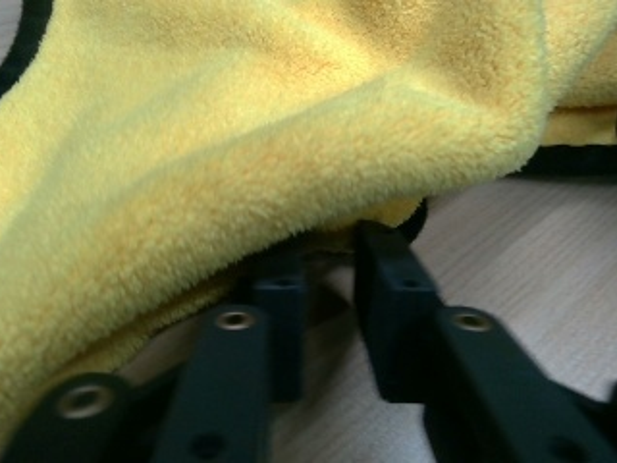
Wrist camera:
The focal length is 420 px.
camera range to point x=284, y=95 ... 0.10 meters
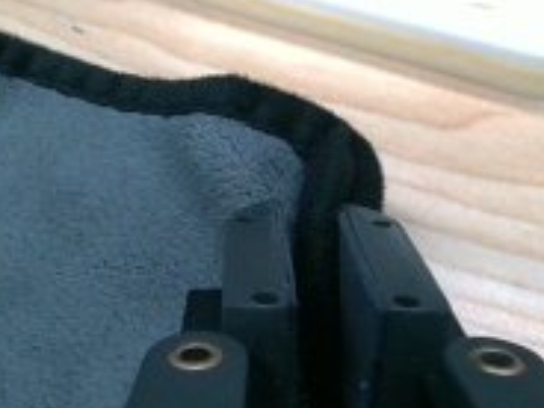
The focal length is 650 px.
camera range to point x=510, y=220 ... 0.15 meters
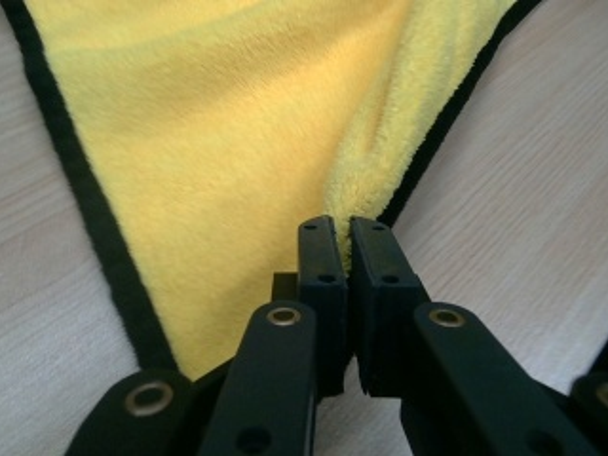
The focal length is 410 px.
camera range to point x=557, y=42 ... 0.22 meters
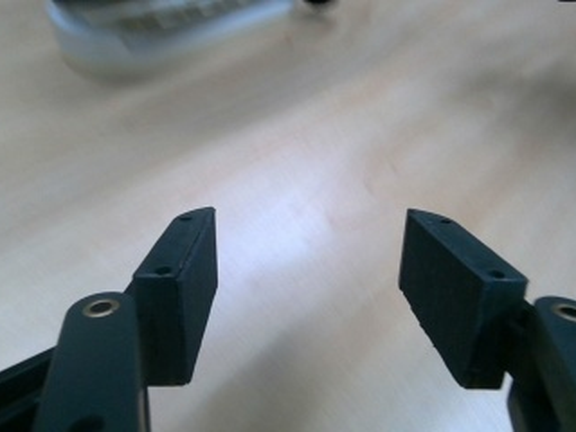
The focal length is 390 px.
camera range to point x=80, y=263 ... 0.14 meters
